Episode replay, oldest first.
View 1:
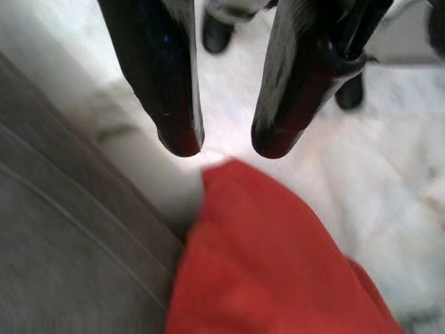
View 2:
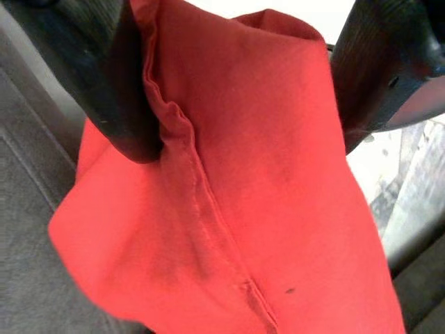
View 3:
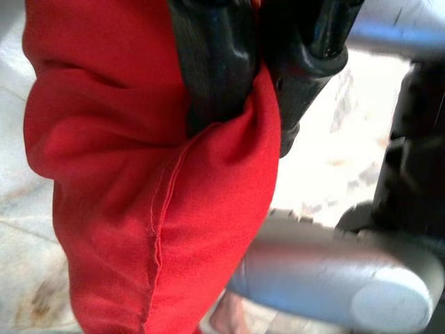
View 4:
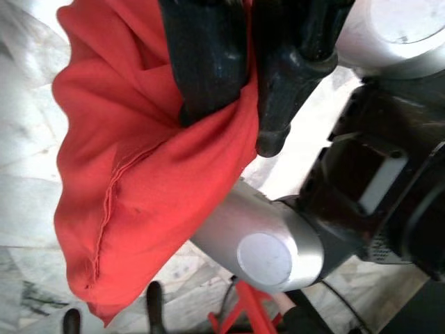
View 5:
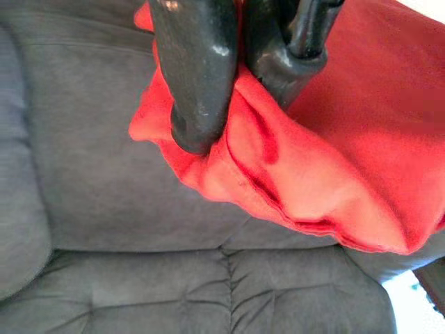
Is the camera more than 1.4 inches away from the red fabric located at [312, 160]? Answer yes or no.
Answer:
Yes
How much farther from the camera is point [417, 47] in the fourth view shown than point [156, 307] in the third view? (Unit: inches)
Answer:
4.3 inches
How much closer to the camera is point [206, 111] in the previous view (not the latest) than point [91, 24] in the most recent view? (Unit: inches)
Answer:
12.0 inches
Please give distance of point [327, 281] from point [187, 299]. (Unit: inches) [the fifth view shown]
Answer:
About 19.3 inches
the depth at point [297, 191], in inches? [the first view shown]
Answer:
About 26.5 inches
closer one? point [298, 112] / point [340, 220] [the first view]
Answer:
Point [298, 112]
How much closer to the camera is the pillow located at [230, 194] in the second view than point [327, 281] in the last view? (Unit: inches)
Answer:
34.3 inches
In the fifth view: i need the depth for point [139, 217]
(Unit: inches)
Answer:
About 23.1 inches
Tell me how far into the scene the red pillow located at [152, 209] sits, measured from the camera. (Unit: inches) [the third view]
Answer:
About 2.7 inches
